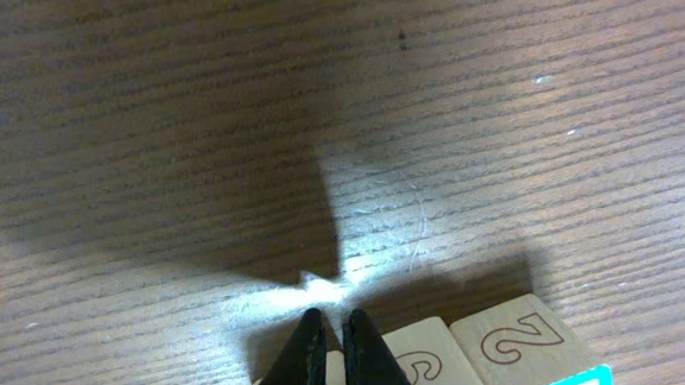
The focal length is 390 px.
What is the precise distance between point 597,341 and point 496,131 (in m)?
0.089

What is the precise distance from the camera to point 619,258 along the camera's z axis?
0.403 ft

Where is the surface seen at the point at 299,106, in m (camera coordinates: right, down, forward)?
(-0.010, -0.020, 0.090)

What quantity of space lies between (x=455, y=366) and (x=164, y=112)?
94mm

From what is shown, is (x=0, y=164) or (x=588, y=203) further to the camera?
(x=588, y=203)

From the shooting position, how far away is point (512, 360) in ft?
0.331

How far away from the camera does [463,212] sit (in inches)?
4.23

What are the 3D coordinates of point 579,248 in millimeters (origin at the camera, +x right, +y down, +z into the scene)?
(72, 17, 119)

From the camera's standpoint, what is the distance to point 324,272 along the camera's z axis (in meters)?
0.106

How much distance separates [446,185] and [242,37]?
0.062m

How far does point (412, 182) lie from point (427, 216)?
0.011 meters

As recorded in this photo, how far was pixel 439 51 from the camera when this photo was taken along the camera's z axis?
9.2 cm

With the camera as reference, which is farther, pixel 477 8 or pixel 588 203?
pixel 588 203

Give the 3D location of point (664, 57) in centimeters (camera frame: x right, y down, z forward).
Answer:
(8.4, -3.5, 10.2)

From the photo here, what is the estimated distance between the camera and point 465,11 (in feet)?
0.295

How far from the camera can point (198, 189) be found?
93 mm

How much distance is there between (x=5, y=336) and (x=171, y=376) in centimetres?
4.3

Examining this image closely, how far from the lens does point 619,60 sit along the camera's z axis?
0.330ft

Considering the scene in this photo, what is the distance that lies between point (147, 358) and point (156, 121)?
0.067 meters

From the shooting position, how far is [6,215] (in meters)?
0.087
